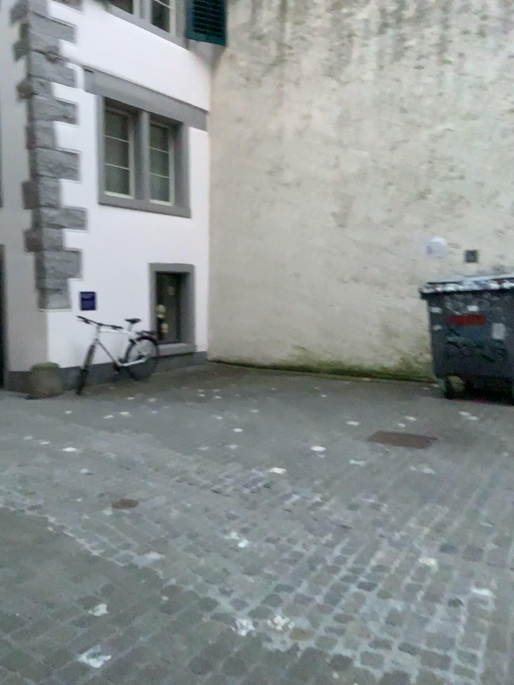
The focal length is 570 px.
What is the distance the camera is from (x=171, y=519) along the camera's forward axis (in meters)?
3.43

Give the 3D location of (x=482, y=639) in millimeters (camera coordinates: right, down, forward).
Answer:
(881, 1188, 2227)

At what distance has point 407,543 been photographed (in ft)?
10.1

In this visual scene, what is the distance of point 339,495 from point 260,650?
1.73 metres

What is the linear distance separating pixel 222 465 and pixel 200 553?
1558mm

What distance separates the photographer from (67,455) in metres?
4.88

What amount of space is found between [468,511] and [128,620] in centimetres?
215

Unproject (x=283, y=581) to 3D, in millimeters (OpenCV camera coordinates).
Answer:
(130, 1150, 2672)

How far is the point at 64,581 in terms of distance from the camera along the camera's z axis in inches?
104

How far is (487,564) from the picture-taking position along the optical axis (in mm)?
2838

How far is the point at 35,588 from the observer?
257 cm

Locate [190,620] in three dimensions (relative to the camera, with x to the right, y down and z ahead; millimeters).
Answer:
(-268, 1164, 2324)

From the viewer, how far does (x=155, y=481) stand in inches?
163

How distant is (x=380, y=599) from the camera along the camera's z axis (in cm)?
251

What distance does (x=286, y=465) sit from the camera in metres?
4.45
